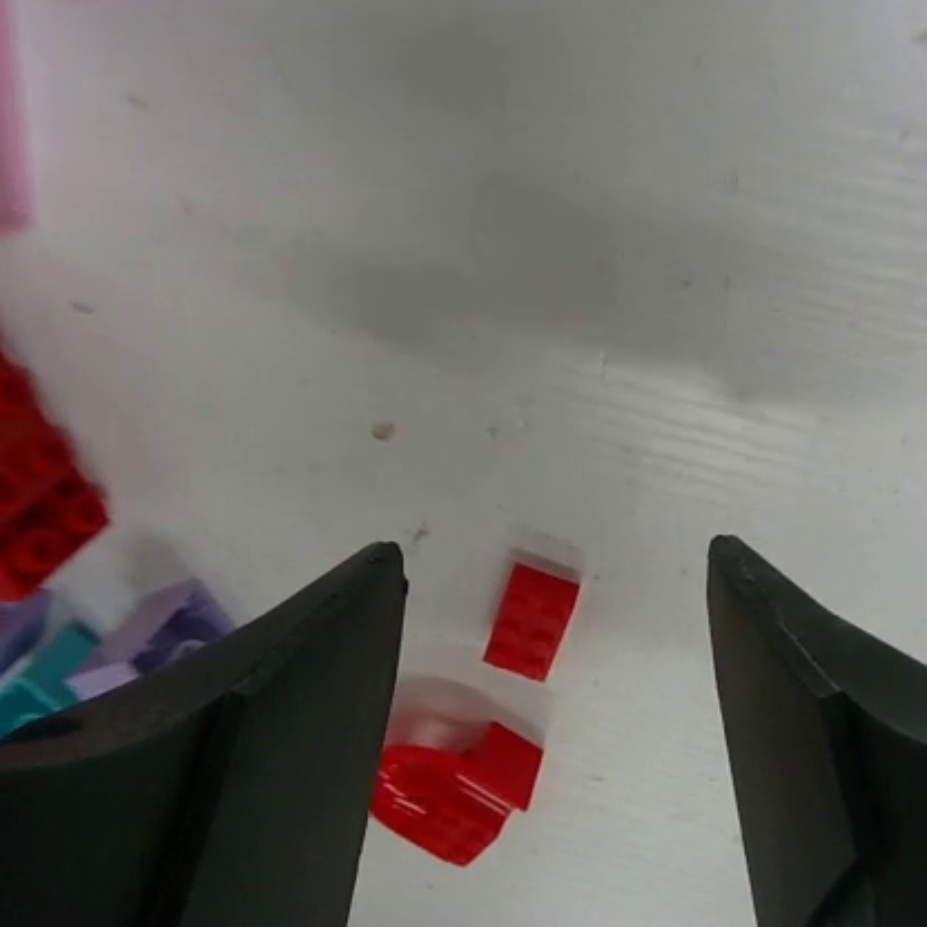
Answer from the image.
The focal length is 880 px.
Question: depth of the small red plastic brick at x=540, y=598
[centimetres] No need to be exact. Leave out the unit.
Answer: 20

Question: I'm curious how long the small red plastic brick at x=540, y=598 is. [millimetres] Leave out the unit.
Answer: 25

